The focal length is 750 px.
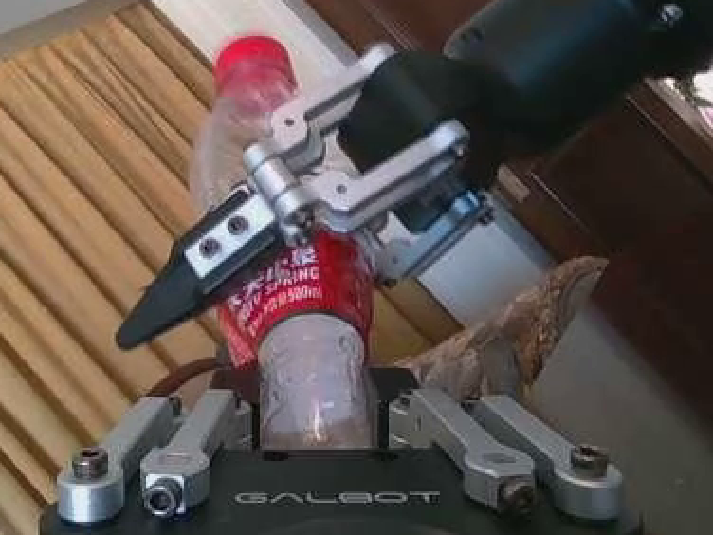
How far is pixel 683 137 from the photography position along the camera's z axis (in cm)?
247.2

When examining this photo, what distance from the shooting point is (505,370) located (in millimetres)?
1183

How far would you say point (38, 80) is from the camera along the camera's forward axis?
2.62 metres

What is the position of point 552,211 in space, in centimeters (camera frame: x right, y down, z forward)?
(55.2, -16.4, 219.6)

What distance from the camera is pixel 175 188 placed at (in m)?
2.67

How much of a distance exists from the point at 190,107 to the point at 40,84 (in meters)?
0.58

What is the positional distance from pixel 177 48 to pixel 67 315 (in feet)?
4.22

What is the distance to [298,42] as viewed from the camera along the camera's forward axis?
225.0 centimetres

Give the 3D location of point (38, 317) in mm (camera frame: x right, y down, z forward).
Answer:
(-999, 159, 2270)

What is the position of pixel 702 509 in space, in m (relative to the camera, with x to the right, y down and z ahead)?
(0.186, 0.130, 0.436)

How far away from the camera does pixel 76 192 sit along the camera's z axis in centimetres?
251.7

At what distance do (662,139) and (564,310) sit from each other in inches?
53.77

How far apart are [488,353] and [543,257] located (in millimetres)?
1083

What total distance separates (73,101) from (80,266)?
67.8cm

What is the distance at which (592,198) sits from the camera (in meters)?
2.25

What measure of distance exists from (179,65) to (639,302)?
258.0cm

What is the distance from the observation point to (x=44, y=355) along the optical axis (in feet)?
7.33

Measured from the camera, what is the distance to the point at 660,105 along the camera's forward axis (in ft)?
8.12
